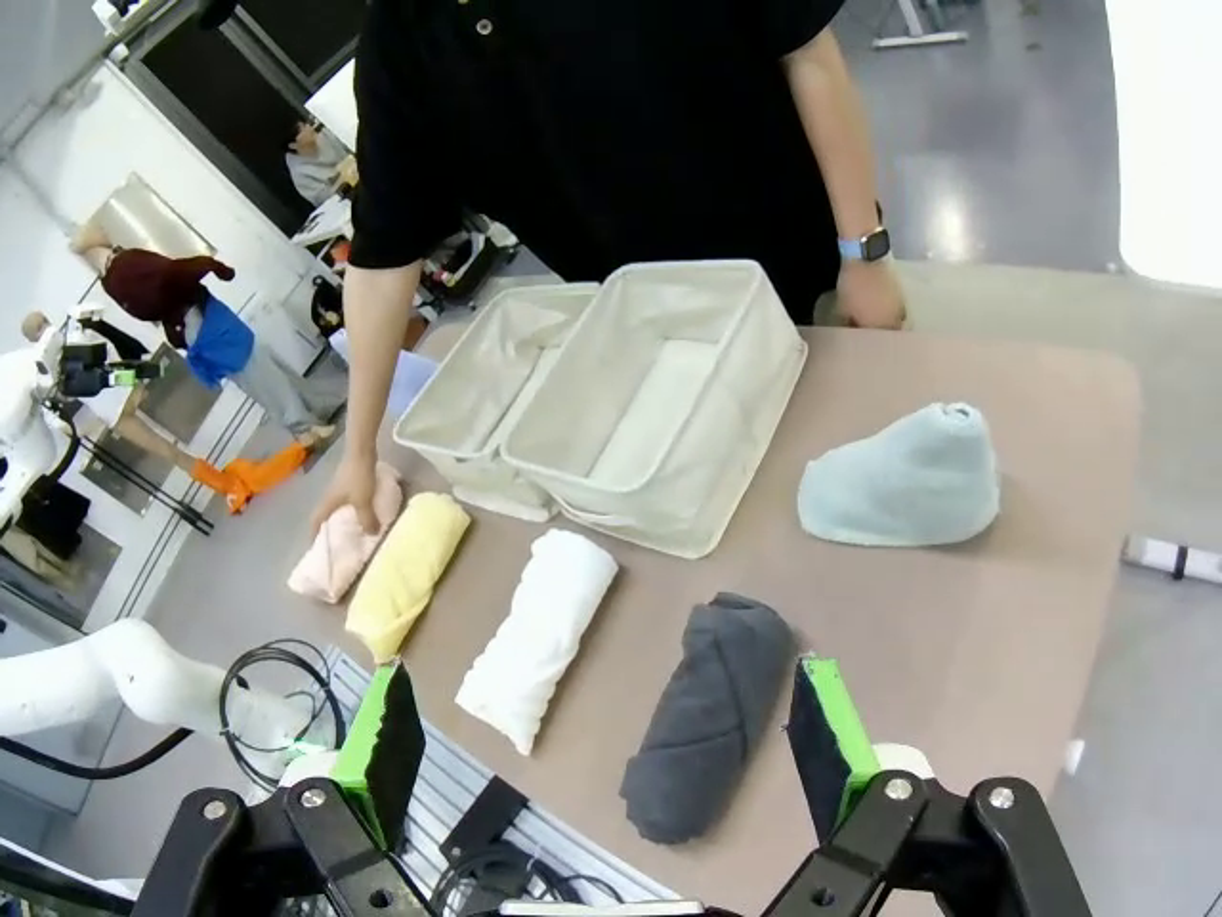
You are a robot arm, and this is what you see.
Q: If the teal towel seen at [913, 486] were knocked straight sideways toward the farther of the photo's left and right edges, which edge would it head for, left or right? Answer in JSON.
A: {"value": "left"}
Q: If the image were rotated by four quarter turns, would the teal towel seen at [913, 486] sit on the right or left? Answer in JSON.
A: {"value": "right"}
